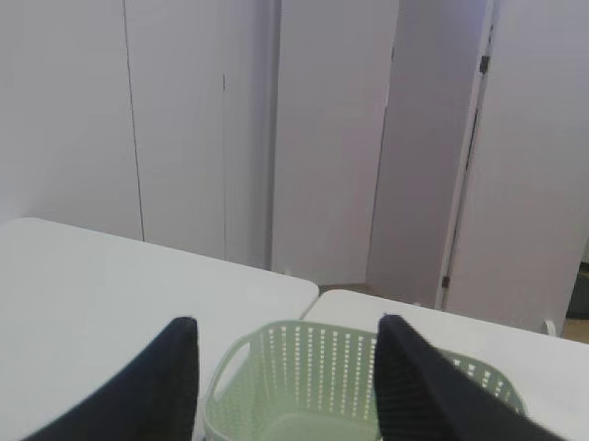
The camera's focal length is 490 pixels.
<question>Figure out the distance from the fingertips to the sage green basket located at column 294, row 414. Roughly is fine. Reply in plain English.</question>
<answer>The Euclidean distance from the gripper fingertips to the sage green basket located at column 294, row 414 is 37 cm.</answer>
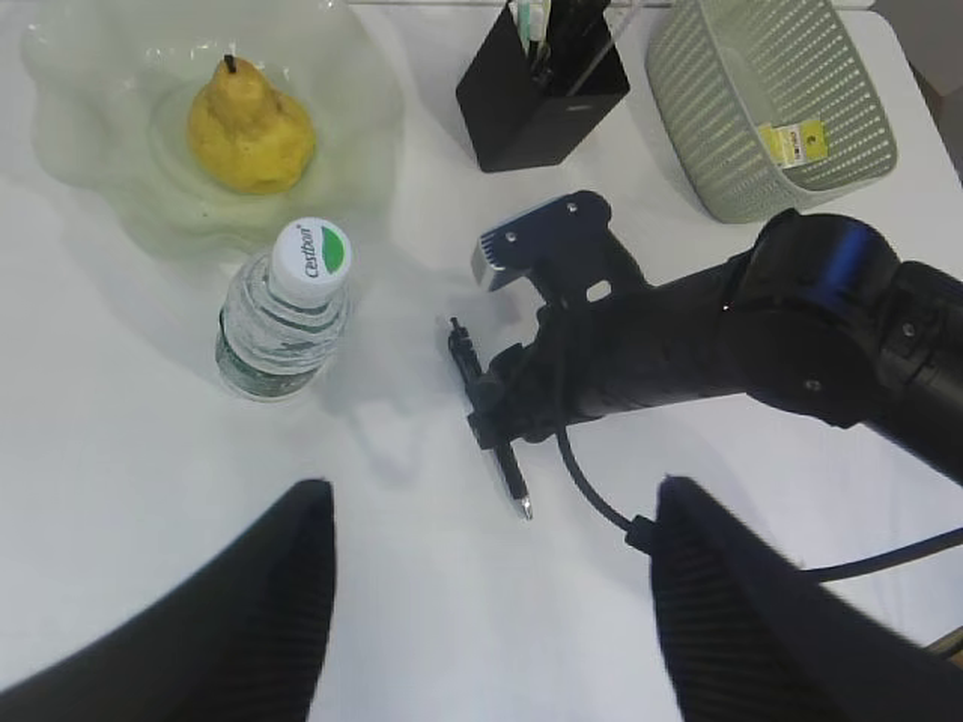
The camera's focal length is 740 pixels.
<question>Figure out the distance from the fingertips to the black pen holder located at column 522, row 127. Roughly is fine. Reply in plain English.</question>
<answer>The Euclidean distance from the gripper fingertips to the black pen holder located at column 522, row 127 is 43 cm.</answer>
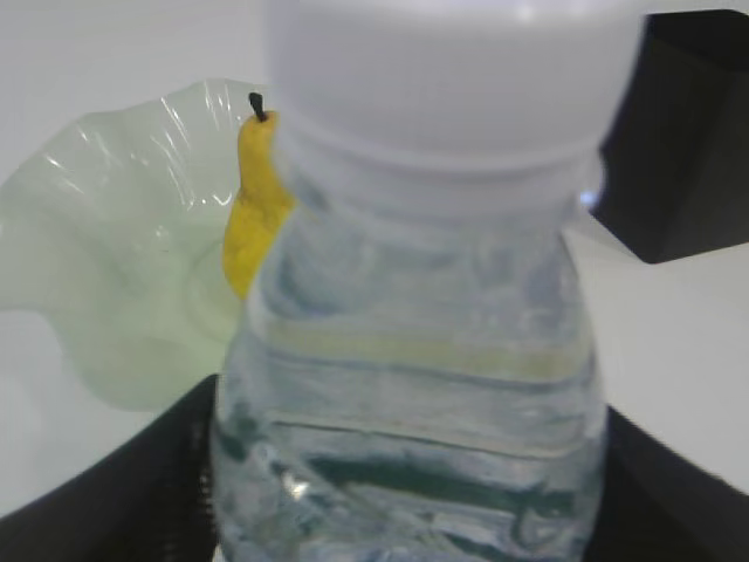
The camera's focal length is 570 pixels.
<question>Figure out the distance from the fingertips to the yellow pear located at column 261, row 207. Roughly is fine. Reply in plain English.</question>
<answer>The Euclidean distance from the gripper fingertips to the yellow pear located at column 261, row 207 is 12 cm.</answer>
